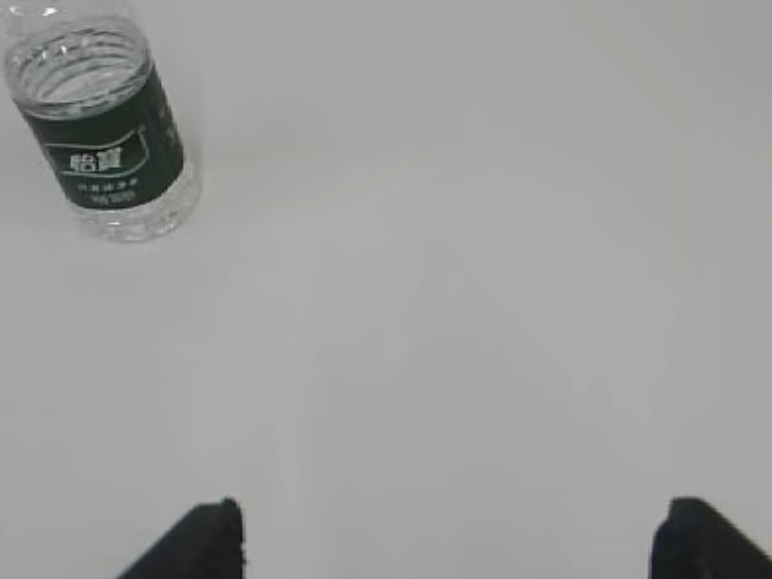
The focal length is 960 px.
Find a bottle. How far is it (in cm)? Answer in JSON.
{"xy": [65, 40], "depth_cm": 38.7}
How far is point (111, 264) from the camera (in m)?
0.44
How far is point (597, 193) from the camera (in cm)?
47.0
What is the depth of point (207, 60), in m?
0.54
